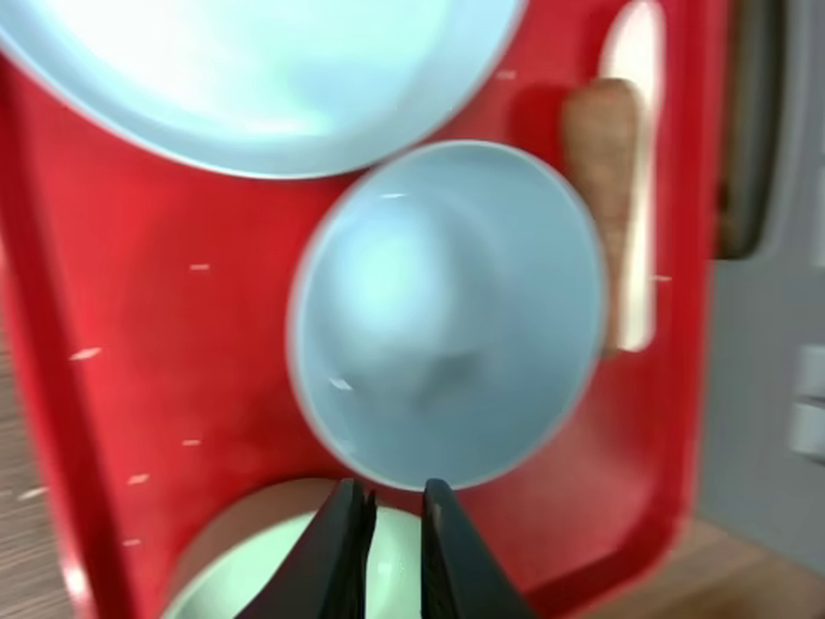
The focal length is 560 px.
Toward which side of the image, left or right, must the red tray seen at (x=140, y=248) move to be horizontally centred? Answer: right
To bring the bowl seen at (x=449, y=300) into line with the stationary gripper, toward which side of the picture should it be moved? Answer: left
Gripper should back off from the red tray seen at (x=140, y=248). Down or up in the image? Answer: down
